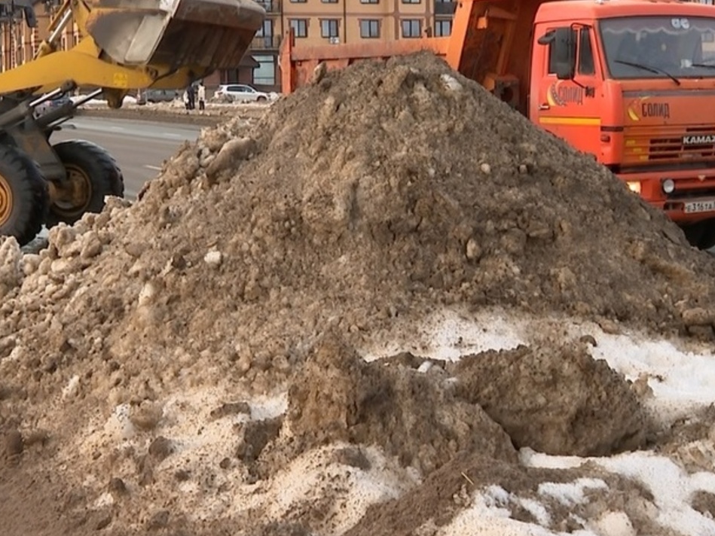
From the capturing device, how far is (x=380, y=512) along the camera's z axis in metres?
4.02

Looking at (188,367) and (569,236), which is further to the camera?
(569,236)

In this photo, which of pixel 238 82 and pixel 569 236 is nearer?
pixel 569 236

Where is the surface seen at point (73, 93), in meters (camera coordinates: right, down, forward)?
(-3.01, -1.85, 11.46)

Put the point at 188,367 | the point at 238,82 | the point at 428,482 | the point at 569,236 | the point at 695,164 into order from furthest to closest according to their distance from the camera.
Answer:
the point at 238,82 > the point at 695,164 > the point at 569,236 > the point at 188,367 > the point at 428,482

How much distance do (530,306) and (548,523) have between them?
2190 mm

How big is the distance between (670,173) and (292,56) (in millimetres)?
4760

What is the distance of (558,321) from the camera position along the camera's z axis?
5.89 m

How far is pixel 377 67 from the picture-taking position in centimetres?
720

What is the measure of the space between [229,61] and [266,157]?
499 cm

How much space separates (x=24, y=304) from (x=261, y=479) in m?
2.68

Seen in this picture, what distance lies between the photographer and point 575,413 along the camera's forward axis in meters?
4.74

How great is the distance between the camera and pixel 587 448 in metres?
4.68

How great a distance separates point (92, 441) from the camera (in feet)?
16.8

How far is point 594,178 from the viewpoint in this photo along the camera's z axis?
713 centimetres

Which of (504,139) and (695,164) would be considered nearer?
(504,139)

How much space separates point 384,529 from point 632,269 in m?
3.12

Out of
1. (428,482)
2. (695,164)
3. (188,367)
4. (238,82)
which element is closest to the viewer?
(428,482)

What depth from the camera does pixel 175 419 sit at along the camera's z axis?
5031 mm

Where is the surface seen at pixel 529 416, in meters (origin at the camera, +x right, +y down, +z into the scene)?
(0.74, 0.64, 4.73)

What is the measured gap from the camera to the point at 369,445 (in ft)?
14.5

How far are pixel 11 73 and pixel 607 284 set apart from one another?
770 cm

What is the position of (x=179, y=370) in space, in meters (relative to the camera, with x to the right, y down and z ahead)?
(-0.88, 0.51, 5.41)
